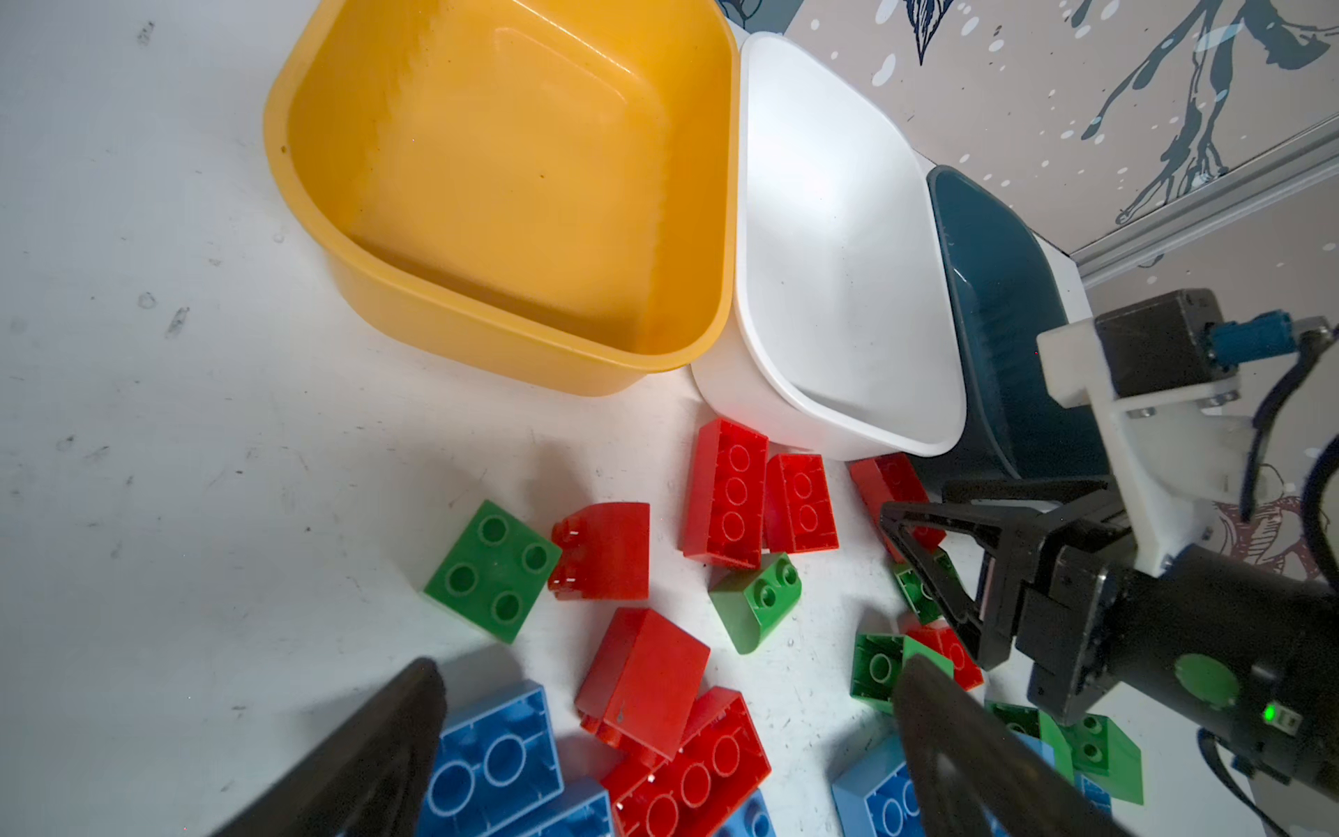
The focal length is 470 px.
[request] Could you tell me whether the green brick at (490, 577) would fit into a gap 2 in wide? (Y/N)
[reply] Y.
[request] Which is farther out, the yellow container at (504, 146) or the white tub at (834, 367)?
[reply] The white tub.
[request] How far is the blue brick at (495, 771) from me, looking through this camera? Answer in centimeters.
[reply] 15.0 cm.
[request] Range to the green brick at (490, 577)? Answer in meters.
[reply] 0.149 m.
